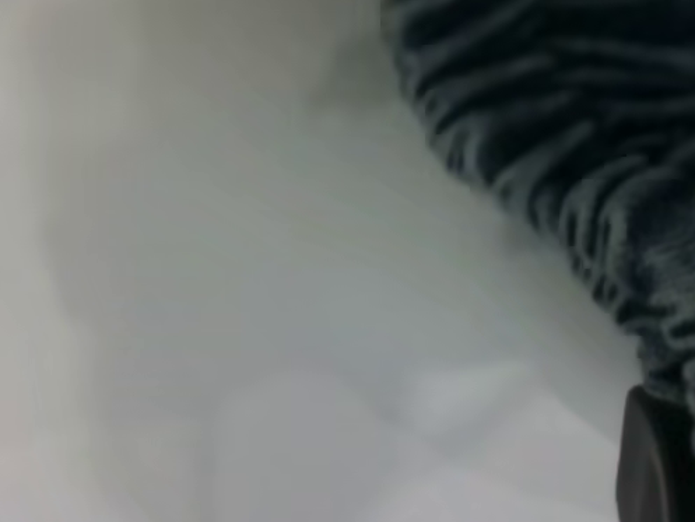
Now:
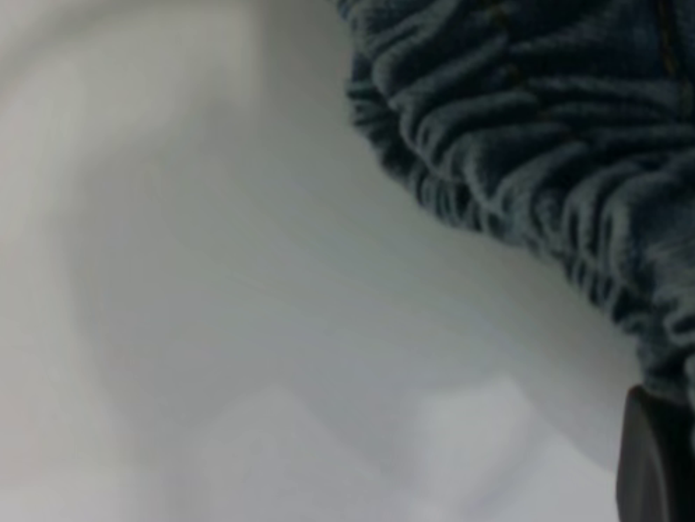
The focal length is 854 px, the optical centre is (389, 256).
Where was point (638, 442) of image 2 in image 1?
on the gripper
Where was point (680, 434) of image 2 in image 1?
on the gripper
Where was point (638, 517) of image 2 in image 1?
on the gripper
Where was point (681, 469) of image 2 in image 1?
on the gripper
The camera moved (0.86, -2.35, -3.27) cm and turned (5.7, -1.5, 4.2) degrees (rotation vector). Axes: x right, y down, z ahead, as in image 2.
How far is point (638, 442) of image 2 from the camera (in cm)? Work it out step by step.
Same point in image 1: it moves with the camera, so can't triangulate
Estimated depth ≈ 11.9 cm
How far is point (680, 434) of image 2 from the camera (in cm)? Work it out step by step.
Same point in image 1: it moves with the camera, so can't triangulate
Estimated depth ≈ 11.1 cm
